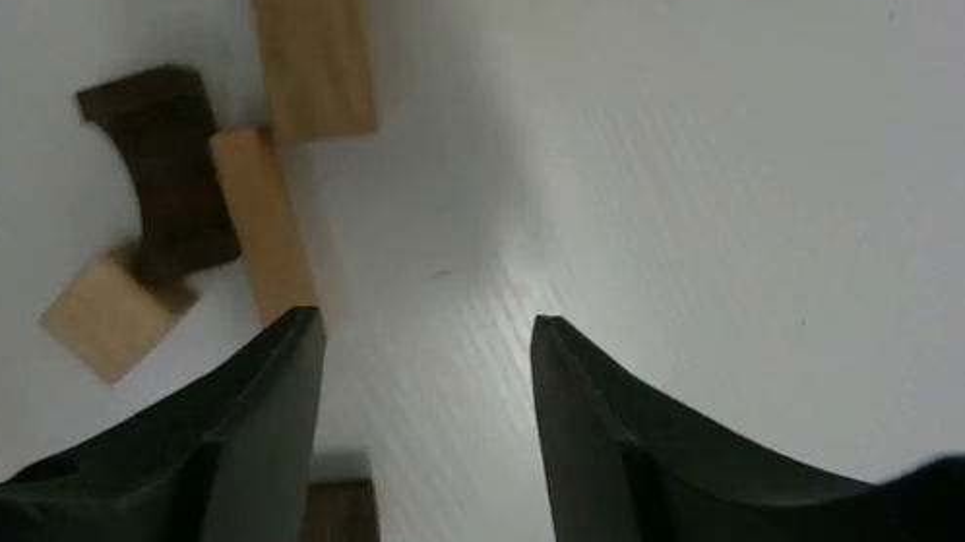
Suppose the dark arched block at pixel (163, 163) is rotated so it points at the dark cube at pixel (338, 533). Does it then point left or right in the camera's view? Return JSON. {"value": "right"}
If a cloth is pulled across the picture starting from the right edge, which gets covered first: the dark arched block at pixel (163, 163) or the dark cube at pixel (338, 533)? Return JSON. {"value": "the dark cube"}
